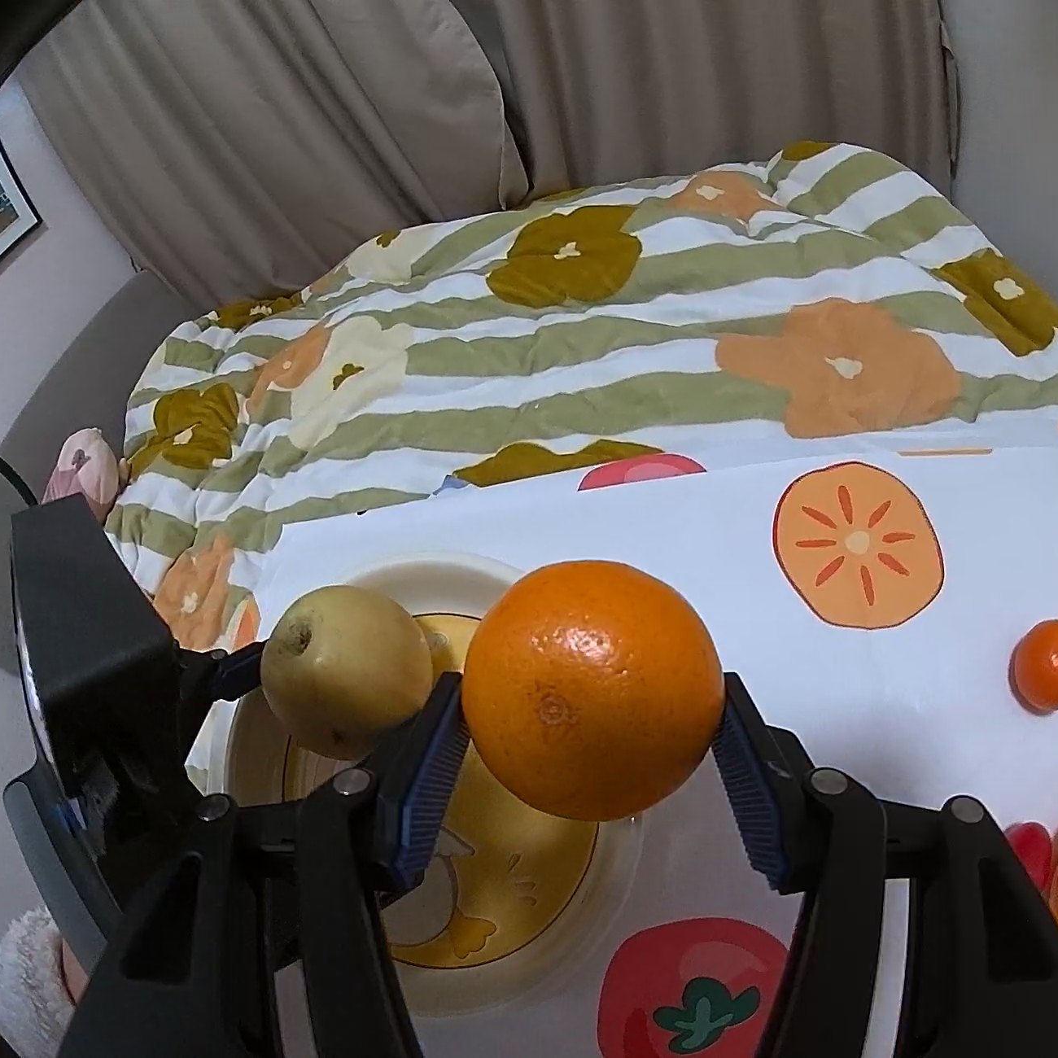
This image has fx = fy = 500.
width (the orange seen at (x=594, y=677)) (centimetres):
6
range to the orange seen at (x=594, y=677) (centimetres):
9
